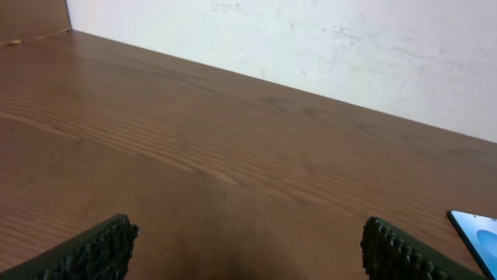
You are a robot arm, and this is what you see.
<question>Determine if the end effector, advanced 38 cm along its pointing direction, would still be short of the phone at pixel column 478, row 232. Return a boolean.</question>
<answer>false</answer>
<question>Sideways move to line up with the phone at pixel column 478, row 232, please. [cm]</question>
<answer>29.9 cm right</answer>
